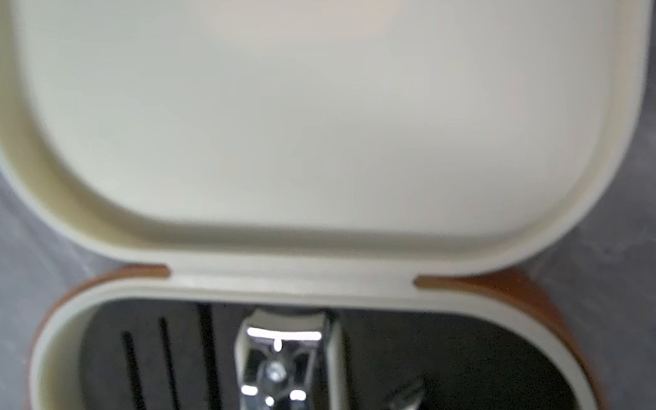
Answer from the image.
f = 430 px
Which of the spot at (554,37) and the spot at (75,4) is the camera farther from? the spot at (75,4)
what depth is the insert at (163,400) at about 0.090 m
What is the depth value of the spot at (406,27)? about 0.073 m
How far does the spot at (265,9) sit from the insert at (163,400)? about 0.072 m
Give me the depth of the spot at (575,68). about 0.069 m
